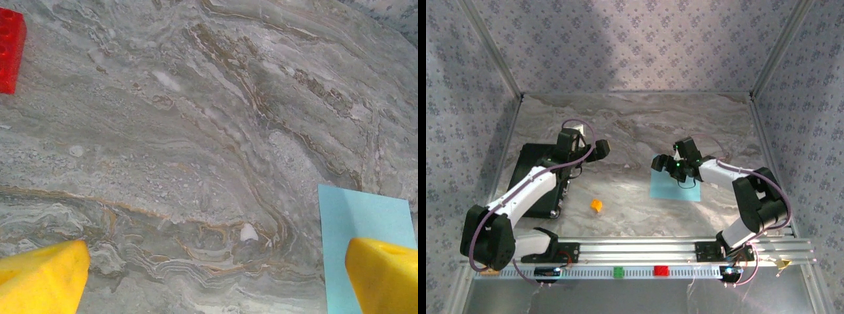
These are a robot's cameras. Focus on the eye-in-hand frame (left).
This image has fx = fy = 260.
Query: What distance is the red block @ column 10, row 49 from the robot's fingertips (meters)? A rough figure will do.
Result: 0.22 m
